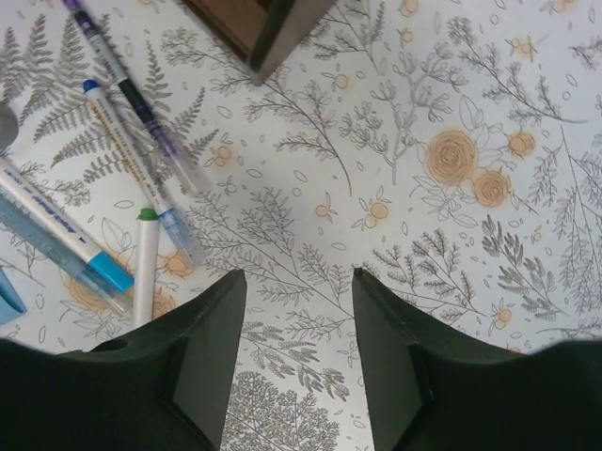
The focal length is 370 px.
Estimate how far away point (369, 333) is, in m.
0.111
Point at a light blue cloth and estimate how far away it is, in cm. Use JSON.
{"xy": [11, 304], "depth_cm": 24.7}
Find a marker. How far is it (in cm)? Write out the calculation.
Position in the image: (189, 246)
Edge pixels: (85, 82), (200, 264)
Span in the image = √((200 - 85)² + (264 - 82)²) = 215 px
True span ≈ 13.6 cm
Depth = focal length · true span / span in the image = 370 · 13.6 / 215 = 23.4 cm
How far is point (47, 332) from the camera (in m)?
0.258
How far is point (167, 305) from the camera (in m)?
0.265
